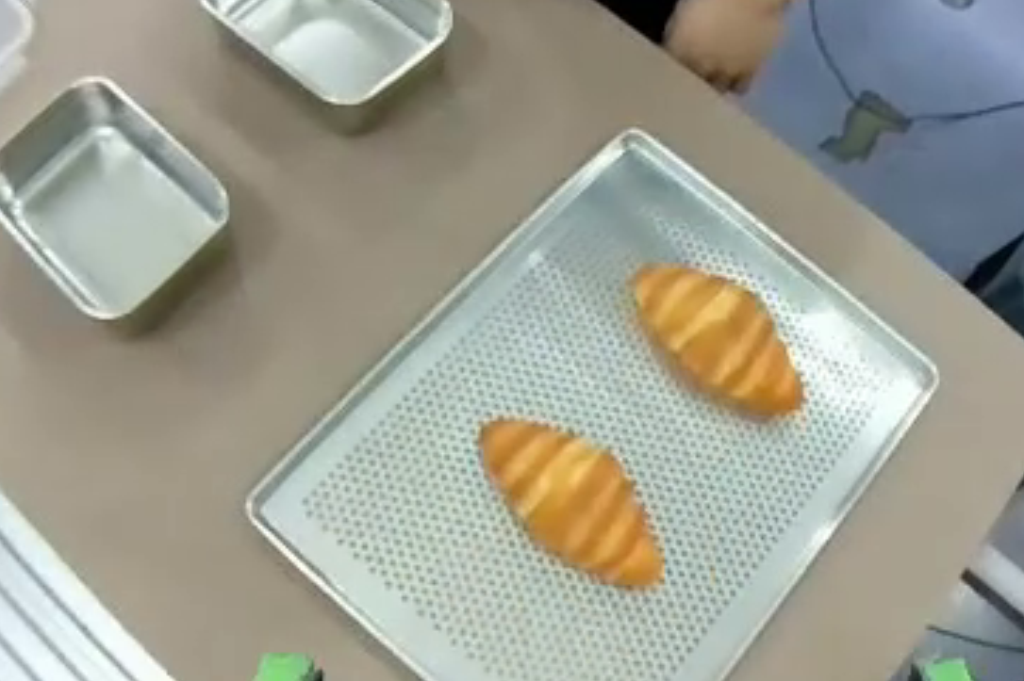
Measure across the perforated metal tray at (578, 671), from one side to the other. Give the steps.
Actual span: about 30.8 cm
Edge pixels: (427, 316), (777, 604)
Span in pixels = sqrt((777 - 427)^2 + (604 - 316)^2) = 453 px
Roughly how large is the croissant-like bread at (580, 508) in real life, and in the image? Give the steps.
Actual span: about 12.4 cm
Edge pixels: (524, 423), (631, 586)
Span in pixels = sqrt((631 - 524)^2 + (586 - 423)^2) = 195 px
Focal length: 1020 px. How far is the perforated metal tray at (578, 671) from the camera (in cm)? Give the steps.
Distance = focal length * actual span / span in pixels = 1020 * 30.8 / 453 = 69.4 cm
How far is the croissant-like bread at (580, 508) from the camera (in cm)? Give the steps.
Distance = focal length * actual span / span in pixels = 1020 * 12.4 / 195 = 64.9 cm
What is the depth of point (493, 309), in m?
0.710
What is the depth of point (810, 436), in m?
0.715
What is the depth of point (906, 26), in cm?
205.0
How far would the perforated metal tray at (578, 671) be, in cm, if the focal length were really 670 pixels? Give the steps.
Distance = focal length * actual span / span in pixels = 670 * 30.8 / 453 = 45.6 cm
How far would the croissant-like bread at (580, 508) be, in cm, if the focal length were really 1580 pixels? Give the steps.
Distance = focal length * actual span / span in pixels = 1580 * 12.4 / 195 = 100.5 cm
